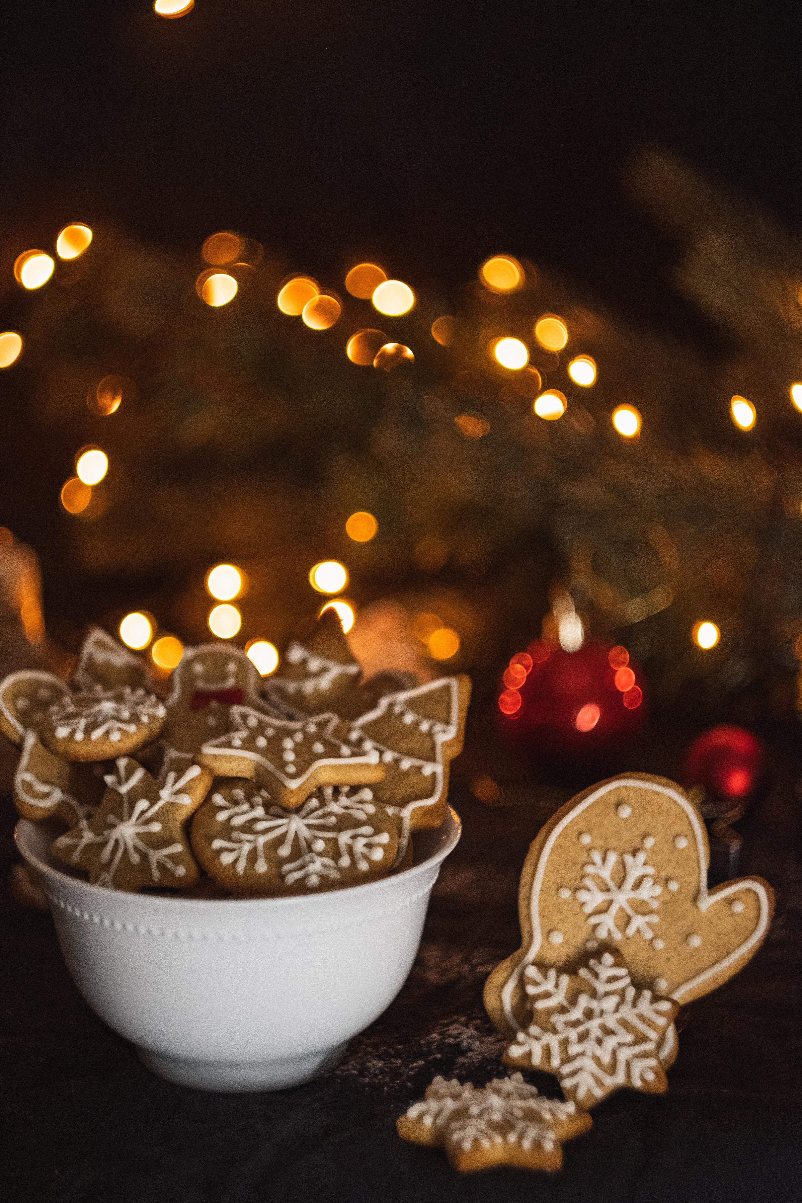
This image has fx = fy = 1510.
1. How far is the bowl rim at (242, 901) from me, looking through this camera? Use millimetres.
438 millimetres
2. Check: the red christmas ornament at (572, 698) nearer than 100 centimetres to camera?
yes
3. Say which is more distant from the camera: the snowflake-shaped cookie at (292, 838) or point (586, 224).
point (586, 224)
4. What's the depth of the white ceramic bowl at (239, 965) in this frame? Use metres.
0.448 metres
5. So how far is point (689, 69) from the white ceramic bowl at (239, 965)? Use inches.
23.5 inches
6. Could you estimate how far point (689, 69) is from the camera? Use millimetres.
837 millimetres
